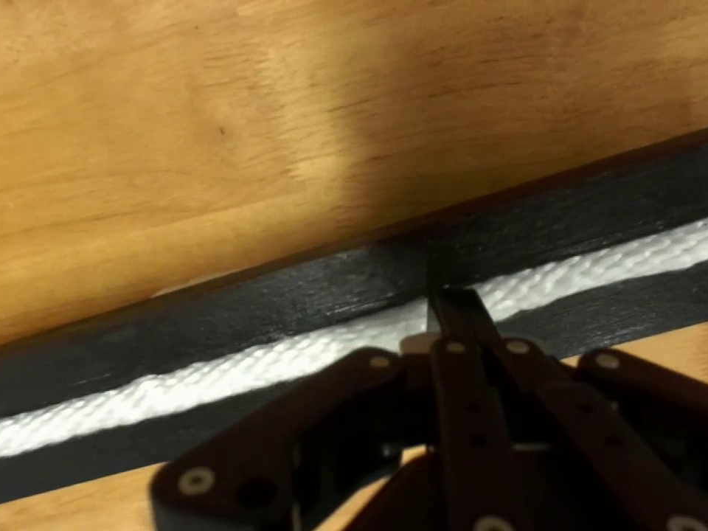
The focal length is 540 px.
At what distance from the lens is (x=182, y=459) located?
9.0cm

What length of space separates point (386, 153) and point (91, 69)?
0.12 meters

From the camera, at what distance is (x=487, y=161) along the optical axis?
22.9 centimetres

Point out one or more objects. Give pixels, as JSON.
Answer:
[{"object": "rope", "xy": [142, 394]}]

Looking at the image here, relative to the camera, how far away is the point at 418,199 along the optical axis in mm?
237

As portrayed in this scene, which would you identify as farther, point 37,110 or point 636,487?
point 37,110

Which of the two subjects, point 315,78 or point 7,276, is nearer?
point 315,78

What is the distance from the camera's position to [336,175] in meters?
0.23

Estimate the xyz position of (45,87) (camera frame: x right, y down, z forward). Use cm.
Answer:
(-12.7, -7.3, 22.4)

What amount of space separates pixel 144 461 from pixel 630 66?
254mm

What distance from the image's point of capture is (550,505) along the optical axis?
8.2 cm

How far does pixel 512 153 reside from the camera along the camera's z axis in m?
0.23

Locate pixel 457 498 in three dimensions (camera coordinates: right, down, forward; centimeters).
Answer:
(1.4, 3.2, 7.3)

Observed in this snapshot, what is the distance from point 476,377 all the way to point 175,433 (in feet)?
0.50

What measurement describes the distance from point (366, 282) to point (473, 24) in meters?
0.11

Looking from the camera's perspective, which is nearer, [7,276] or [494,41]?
[494,41]

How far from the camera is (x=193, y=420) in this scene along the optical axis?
0.22 m

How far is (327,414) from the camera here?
3.99 inches
